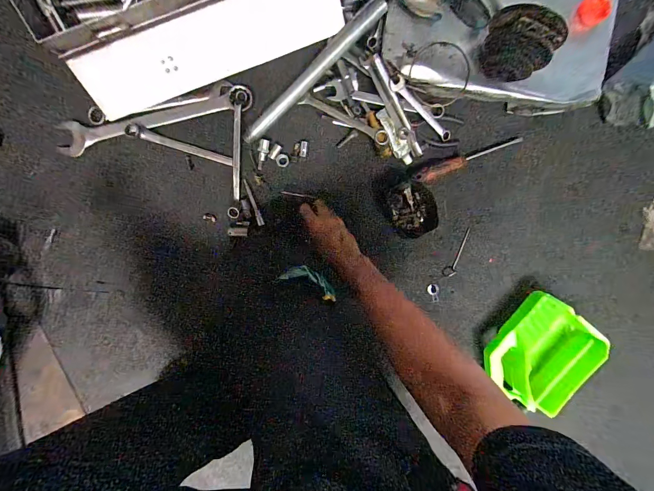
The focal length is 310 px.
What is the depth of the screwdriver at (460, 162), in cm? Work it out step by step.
Edges: (415, 181), (515, 136)
Actual size parallel to the image plane ~ 20.9 cm
Size in pixels = sqrt((515 - 415)**2 + (181 - 136)**2) = 110 px
Distance from the camera = focal length * actual size / size in pixels = 310 * 20.9 / 110 = 58.9 cm
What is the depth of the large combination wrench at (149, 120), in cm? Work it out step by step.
Edges: (56, 148), (252, 98)
Actual size parallel to the image plane ~ 36.8 cm
Size in pixels = sqrt((252 - 56)**2 + (148 - 98)**2) = 202 px
Distance from the camera = focal length * actual size / size in pixels = 310 * 36.8 / 202 = 56.5 cm
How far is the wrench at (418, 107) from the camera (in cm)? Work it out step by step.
Edges: (394, 79), (447, 141)
Actual size parallel to the image plane ~ 15.0 cm
Size in pixels = sqrt((447 - 394)**2 + (141 - 79)**2) = 82 px
Distance from the camera = focal length * actual size / size in pixels = 310 * 15.0 / 82 = 56.7 cm
